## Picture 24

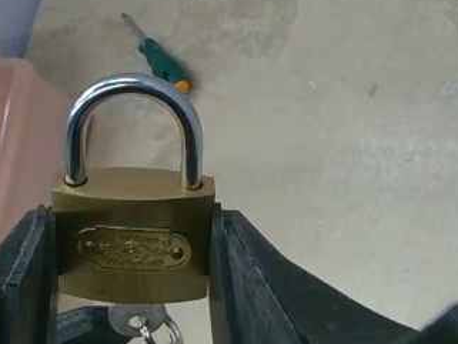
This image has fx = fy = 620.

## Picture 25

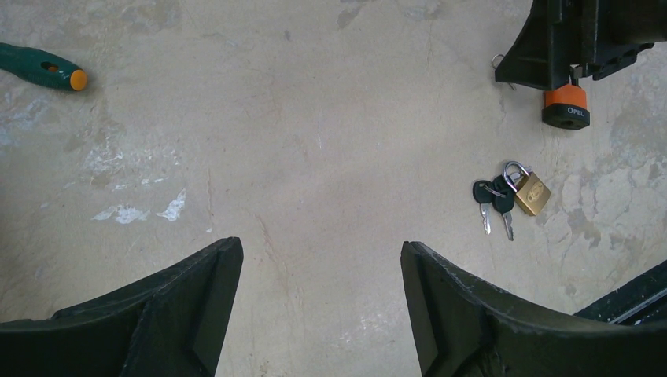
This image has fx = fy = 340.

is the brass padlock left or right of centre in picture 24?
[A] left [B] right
A
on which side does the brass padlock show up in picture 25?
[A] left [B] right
B
